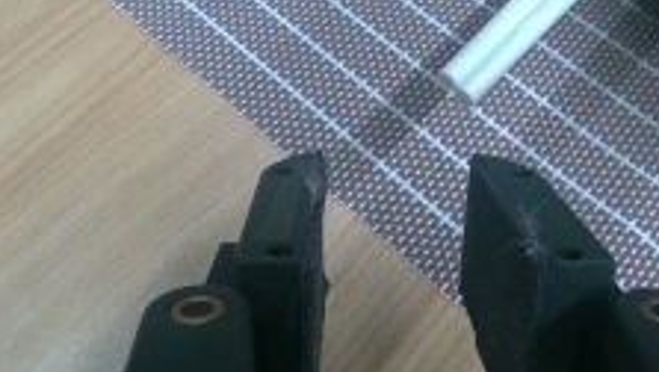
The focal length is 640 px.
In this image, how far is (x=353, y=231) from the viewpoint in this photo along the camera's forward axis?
0.138 m

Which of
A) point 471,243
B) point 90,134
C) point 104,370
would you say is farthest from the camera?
point 90,134

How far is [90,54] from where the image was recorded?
15.7cm

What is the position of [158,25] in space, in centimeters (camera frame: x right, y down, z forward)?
(-4.3, -4.0, 16.0)

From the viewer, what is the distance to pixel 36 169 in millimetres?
145

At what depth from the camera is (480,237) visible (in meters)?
0.094

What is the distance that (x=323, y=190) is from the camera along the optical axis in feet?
0.321

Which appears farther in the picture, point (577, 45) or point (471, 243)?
point (577, 45)

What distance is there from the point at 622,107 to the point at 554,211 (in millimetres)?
77

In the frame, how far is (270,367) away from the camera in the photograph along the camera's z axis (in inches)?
3.07

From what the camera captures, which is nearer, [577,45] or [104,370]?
[104,370]

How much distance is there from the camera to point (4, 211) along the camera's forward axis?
14.1cm

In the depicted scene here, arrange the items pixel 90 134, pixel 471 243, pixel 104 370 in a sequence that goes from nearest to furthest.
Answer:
pixel 471 243, pixel 104 370, pixel 90 134

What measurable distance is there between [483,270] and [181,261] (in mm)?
69

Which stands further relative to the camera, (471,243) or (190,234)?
(190,234)

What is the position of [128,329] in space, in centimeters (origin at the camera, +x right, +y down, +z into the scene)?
(-4.1, 2.9, 13.0)

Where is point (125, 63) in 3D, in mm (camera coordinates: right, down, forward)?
(-49, -30, 156)

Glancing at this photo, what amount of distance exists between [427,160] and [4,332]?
0.315 ft

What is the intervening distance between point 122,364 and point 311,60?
0.263ft

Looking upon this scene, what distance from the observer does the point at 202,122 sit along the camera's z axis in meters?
0.149

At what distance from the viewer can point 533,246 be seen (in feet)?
0.252

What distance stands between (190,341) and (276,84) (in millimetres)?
95

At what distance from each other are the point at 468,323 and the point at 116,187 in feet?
0.267
